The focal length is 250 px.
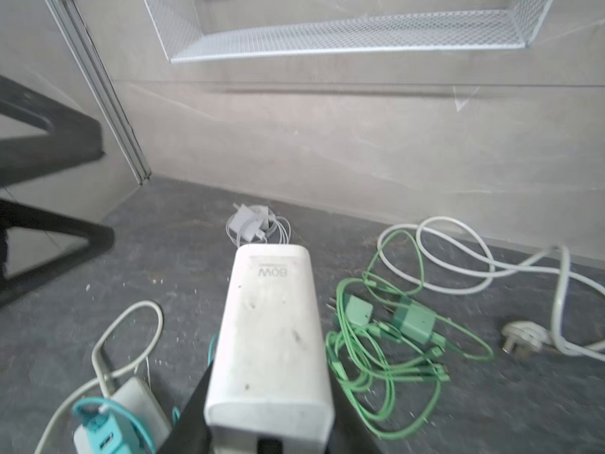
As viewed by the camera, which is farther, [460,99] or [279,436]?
[460,99]

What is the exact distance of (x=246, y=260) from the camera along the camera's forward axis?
0.09 m

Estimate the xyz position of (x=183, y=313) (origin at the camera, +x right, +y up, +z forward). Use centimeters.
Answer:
(-19.4, -13.1, 38.8)

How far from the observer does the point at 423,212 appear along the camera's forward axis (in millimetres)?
517

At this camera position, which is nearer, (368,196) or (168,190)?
(368,196)

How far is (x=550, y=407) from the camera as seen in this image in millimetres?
314

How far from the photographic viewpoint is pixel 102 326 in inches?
14.68

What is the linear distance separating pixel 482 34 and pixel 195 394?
0.36 m

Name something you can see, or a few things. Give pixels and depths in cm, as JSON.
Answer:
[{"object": "charger", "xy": [269, 334], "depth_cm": 7.3}]

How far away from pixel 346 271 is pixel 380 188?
17.6cm

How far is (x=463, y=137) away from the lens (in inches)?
16.53

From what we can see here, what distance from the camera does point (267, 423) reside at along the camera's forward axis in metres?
0.06

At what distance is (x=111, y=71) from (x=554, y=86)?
0.81 meters

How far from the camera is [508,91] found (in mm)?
370

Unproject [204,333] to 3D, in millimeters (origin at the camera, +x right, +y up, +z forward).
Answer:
(-149, -151, 366)

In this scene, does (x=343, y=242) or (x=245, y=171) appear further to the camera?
(x=245, y=171)

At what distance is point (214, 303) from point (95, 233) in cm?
27.0

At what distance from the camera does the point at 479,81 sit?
0.37m
